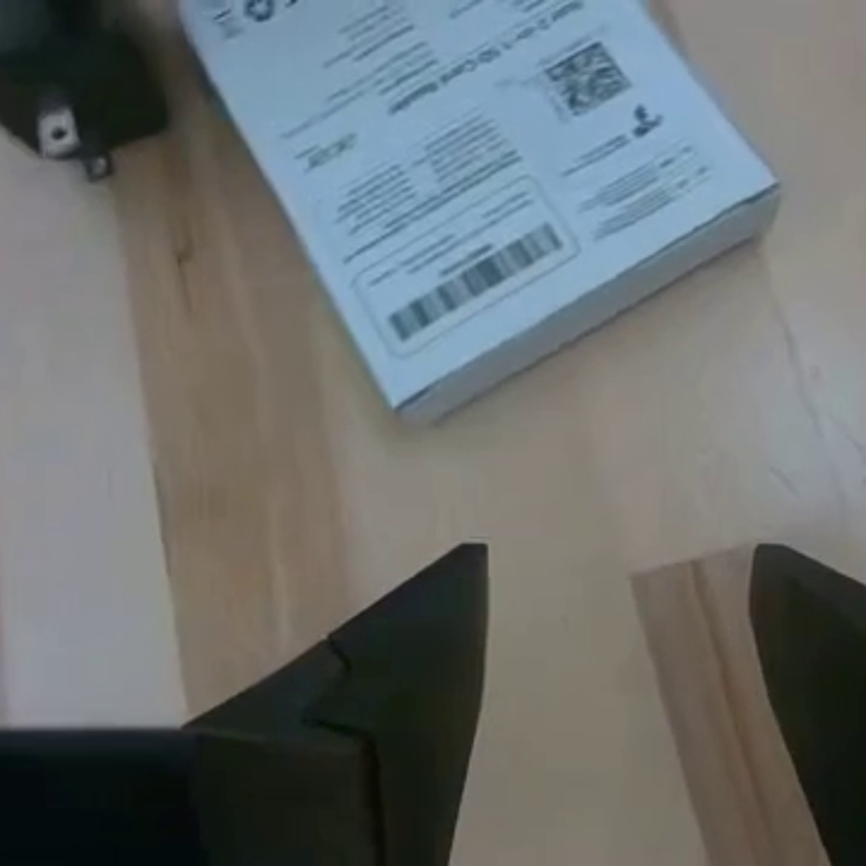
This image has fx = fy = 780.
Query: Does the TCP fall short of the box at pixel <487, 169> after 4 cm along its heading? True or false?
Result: true
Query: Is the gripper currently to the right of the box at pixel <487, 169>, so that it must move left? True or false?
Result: true
